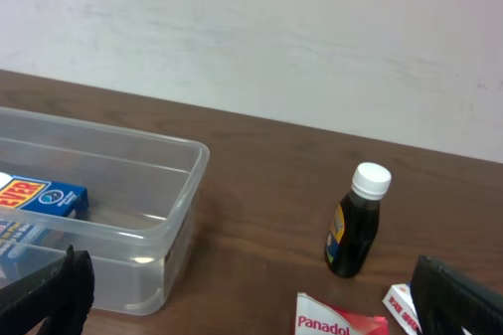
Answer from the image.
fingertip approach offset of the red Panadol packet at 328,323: 9 centimetres
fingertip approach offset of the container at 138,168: 22 centimetres
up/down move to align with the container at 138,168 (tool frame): 7 centimetres down
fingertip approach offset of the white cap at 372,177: 17 centimetres
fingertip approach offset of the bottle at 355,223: 17 centimetres
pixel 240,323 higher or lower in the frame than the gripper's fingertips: Lower
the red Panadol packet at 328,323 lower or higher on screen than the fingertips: Lower
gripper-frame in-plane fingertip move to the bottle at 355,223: 9 centimetres right, 10 centimetres down
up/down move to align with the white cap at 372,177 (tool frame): 5 centimetres down
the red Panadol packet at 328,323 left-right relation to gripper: Right
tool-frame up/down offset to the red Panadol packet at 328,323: 14 centimetres down
